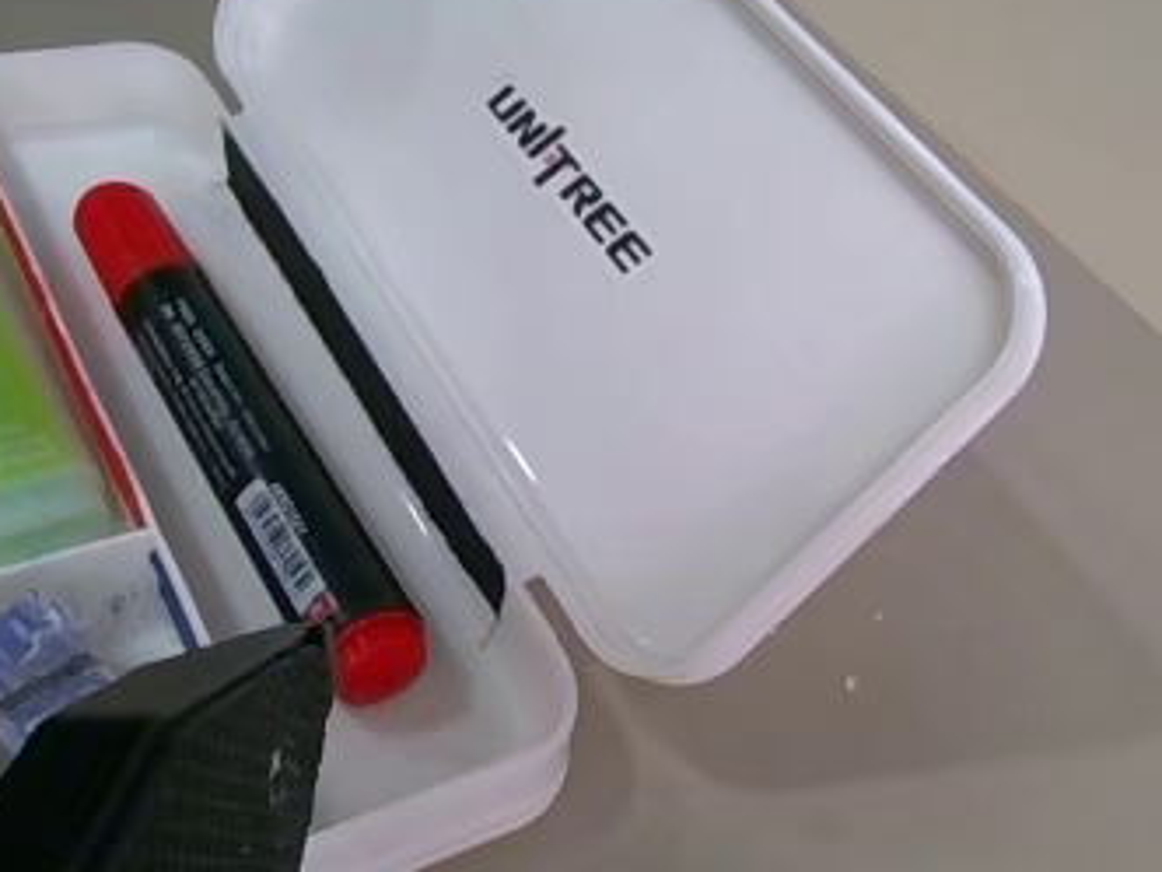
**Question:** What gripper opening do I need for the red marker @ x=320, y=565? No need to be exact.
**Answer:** 2 centimetres

